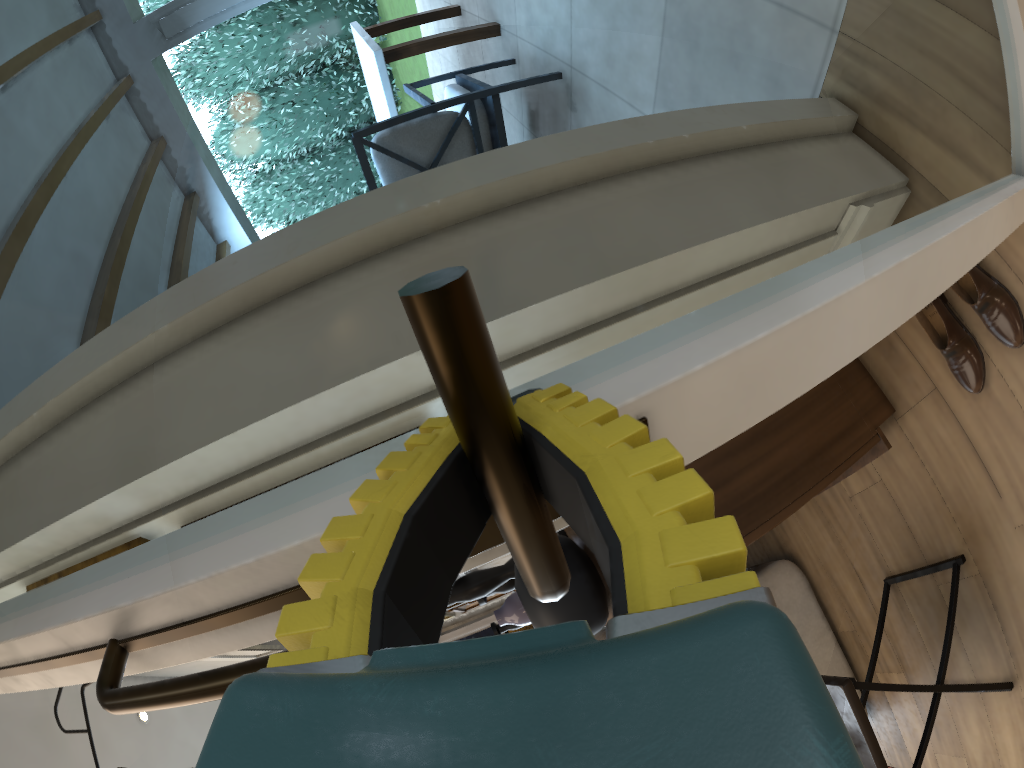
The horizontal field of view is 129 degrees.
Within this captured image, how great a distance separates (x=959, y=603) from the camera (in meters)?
0.76

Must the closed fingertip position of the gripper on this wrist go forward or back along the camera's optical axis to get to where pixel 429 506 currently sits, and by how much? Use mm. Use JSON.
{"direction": "back", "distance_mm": 36}

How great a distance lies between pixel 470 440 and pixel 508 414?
11 mm

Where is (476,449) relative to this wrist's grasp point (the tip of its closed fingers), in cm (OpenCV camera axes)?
(-0.7, -0.3, -3.2)

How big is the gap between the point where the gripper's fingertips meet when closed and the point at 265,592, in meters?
0.14

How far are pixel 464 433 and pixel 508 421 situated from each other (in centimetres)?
1.1

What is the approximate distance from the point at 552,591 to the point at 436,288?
10.3cm

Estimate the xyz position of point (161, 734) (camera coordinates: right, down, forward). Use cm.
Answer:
(-189.2, 189.2, 141.0)

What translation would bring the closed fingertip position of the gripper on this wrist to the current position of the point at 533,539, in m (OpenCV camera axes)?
(0.008, 0.025, -0.016)

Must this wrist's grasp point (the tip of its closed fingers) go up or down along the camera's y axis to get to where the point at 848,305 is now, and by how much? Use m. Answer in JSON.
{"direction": "up", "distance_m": 0.065}

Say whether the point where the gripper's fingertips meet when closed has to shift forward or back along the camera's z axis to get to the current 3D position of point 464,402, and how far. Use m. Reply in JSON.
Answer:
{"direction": "back", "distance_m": 0.039}

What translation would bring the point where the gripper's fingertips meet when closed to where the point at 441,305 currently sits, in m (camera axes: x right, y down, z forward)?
(-0.012, -0.034, -0.050)

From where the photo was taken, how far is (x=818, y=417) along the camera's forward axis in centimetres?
94.0

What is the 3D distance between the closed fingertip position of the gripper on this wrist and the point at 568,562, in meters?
0.88

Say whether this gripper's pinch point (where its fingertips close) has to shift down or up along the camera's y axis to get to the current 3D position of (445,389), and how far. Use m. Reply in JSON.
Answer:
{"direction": "up", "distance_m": 0.017}

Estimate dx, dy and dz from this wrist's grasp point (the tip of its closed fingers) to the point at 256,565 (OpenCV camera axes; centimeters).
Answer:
(-10.8, 6.0, 2.5)

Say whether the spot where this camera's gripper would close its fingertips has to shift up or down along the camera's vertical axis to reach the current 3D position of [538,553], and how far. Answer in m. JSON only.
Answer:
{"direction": "down", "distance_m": 0.031}

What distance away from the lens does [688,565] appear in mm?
62

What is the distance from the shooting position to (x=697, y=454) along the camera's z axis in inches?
8.60

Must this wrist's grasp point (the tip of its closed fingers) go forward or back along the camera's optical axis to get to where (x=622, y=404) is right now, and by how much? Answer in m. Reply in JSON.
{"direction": "forward", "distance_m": 0.050}
